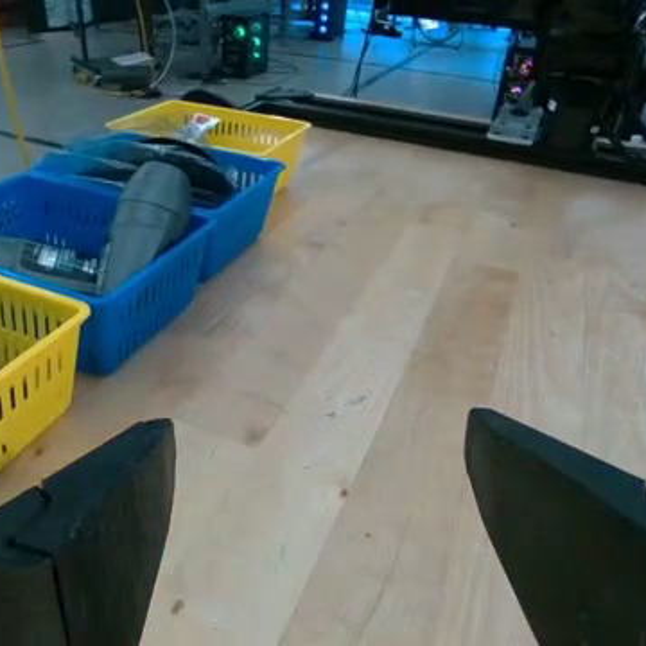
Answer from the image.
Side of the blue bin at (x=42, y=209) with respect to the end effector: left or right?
Left.
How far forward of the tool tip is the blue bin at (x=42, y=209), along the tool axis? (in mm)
Roughly 298 mm.
